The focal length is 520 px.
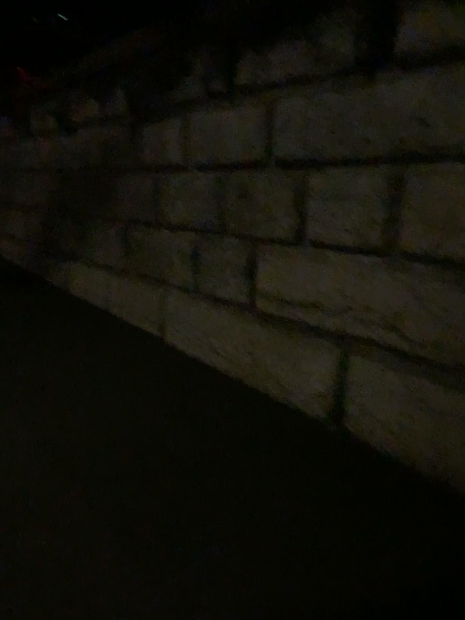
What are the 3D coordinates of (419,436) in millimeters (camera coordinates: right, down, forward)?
(896, 635, 2463)

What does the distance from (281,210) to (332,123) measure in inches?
22.8

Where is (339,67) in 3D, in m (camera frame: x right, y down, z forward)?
(0.56, -1.22, 2.66)

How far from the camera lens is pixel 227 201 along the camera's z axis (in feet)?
11.4

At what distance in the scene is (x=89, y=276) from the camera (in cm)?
493

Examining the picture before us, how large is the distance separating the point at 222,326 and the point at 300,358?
2.37 ft

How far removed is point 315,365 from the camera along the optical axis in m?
2.97

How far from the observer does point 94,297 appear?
493 centimetres

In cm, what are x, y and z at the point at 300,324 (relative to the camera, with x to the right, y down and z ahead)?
(40, 13, 302)

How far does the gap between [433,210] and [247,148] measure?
130cm

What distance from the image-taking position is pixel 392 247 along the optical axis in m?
2.55

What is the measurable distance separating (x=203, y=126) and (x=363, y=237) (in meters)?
1.54

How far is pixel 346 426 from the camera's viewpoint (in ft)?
9.17

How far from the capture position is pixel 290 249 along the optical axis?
9.95 ft

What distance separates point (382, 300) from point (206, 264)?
150cm

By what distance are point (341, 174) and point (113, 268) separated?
2537mm

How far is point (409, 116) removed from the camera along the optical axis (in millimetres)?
2385

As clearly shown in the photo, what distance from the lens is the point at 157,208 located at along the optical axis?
13.4 feet
